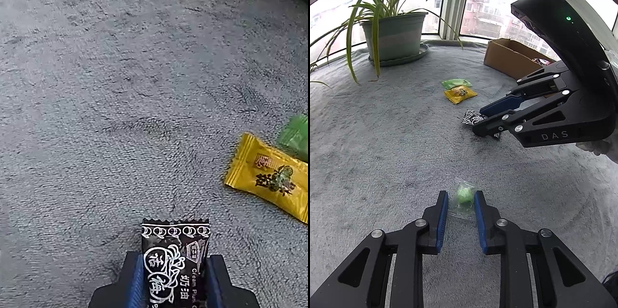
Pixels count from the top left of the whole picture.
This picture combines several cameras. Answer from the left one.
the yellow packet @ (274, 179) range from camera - 0.131 meters
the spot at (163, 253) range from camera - 0.116 meters
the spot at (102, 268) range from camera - 0.125 meters
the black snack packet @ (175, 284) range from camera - 0.111 meters
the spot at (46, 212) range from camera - 0.139 meters
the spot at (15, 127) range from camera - 0.165 meters
